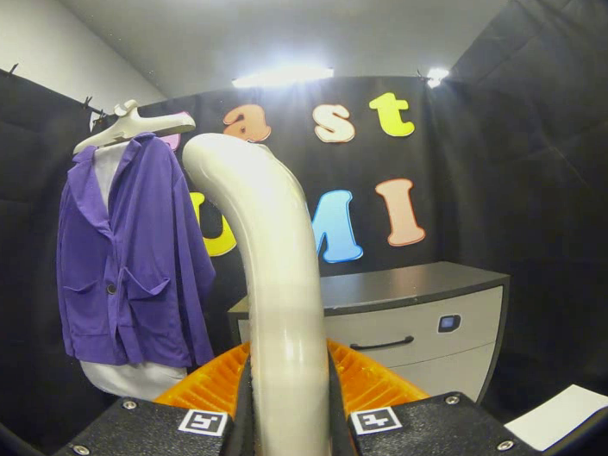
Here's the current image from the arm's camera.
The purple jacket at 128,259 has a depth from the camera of forty-eight centimetres.
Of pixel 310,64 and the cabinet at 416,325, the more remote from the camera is pixel 310,64.
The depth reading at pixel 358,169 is one hundred nine centimetres.
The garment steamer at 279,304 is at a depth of eleven centimetres.
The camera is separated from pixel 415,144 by one hundred nine centimetres.
